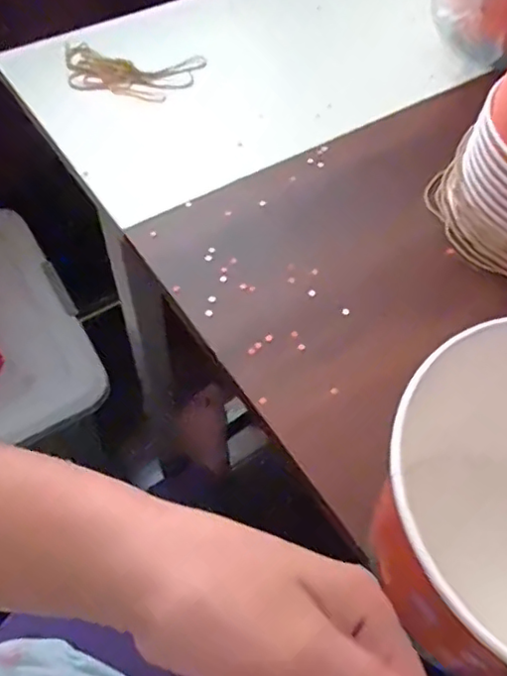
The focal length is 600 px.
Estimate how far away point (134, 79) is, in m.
0.591
